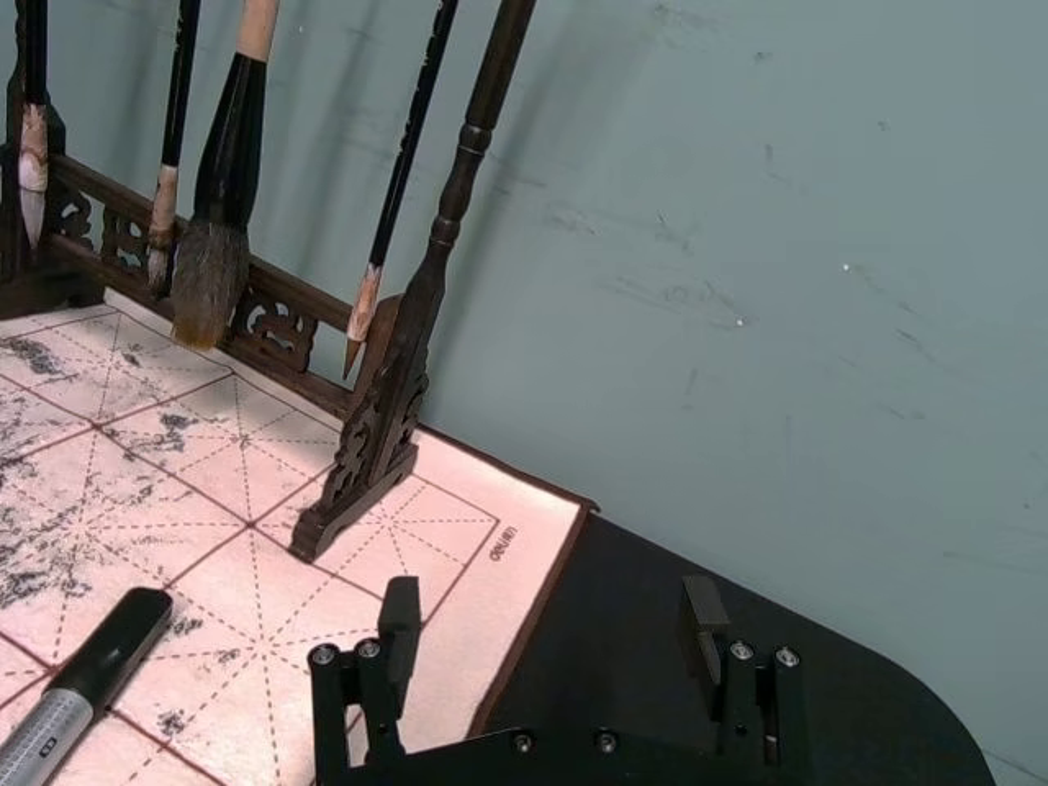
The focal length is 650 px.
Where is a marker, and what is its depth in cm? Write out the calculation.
Position in the image: (77, 696)
Edge pixels: (61, 671), (105, 707)
Span in the image = sqrt((105 - 61)^2 + (707 - 671)^2) = 57 px
True span: about 1.9 cm
Distance = focal length * true span / span in the image = 650 * 1.9 / 57 = 21.7 cm
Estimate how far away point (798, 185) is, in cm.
33.8
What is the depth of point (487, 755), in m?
0.103
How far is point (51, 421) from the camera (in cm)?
32.1
